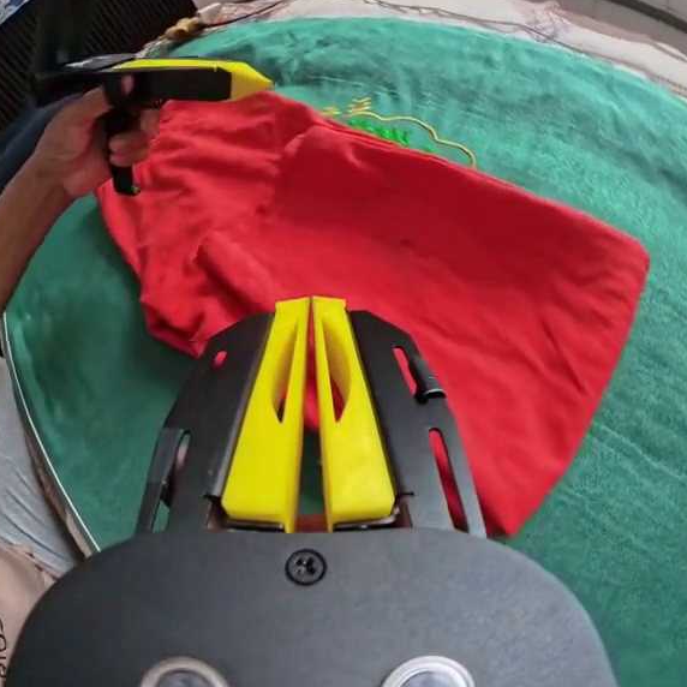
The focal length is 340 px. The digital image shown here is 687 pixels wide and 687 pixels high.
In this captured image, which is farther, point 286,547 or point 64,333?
point 64,333

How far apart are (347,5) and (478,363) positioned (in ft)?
2.302

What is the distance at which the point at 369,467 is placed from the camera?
0.232ft

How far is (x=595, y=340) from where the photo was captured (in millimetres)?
182

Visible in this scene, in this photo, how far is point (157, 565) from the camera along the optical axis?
0.145 ft

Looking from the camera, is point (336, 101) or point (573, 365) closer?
point (573, 365)

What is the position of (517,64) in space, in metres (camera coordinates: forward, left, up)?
(0.273, -0.207, 0.308)

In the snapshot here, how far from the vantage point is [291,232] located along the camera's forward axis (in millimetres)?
267

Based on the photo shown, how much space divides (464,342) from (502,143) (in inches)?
7.89

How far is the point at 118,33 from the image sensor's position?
61.2 cm

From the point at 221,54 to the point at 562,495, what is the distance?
0.766 m

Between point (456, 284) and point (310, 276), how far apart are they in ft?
0.348

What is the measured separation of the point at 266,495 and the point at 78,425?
0.335m

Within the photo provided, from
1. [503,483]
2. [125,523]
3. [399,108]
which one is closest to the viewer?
[503,483]

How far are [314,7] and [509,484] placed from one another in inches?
32.49

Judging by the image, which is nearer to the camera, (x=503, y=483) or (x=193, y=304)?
(x=503, y=483)

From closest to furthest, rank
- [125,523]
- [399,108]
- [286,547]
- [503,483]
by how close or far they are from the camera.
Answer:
[286,547], [503,483], [125,523], [399,108]

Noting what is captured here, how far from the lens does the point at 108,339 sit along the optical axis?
0.983ft

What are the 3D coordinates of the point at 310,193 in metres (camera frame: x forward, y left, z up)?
(0.262, 0.027, 0.124)

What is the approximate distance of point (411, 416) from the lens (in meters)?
0.081

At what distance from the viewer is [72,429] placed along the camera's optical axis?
10.86 inches

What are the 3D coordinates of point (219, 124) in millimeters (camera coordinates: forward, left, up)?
(310, 137, 243)

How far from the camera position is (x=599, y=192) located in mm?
219
